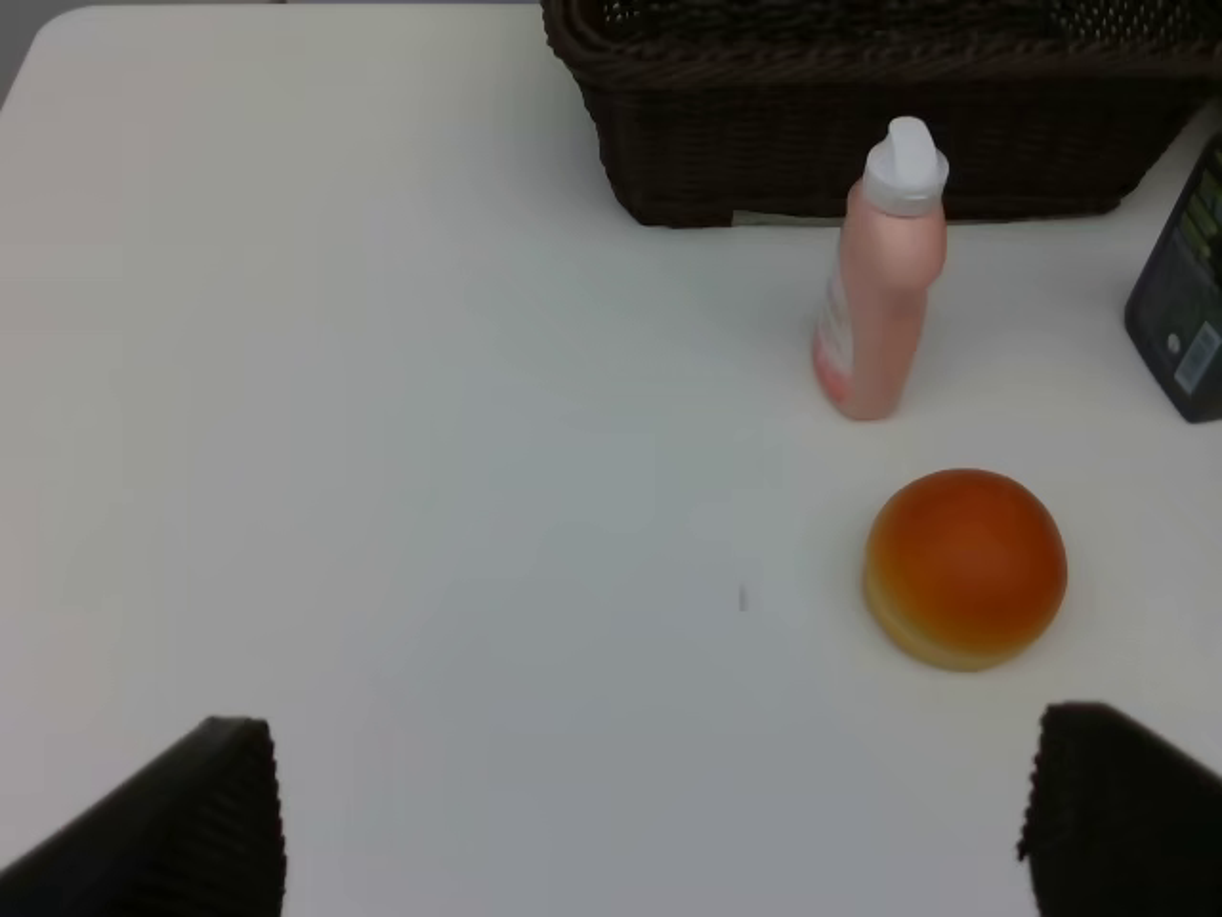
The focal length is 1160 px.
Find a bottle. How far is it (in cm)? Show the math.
Location: (877, 287)
Endpoints: (837, 256), (932, 281)
Span in pixels = √((932 - 837)² + (281 - 256)²) = 98 px
True span ≈ 3.6 cm
Distance from the camera = focal length × true span / span in pixels = 1160 × 3.6 / 98 = 42.6 cm
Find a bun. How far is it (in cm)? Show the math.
Location: (963, 568)
Endpoints: (965, 470), (965, 671)
Span in pixels = 671 - 470 = 201 px
True span ≈ 6.9 cm
Distance from the camera = focal length × true span / span in pixels = 1160 × 6.9 / 201 = 39.8 cm
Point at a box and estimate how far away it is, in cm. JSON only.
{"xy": [1182, 308], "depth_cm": 46.2}
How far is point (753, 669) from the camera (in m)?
0.415
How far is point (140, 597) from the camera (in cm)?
42.9
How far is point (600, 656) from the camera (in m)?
0.418
